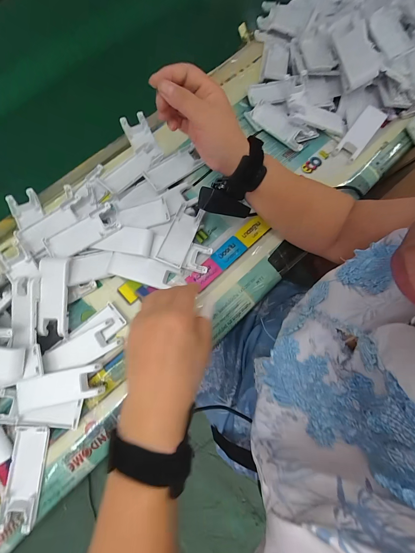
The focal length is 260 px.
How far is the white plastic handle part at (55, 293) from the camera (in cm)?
33.8
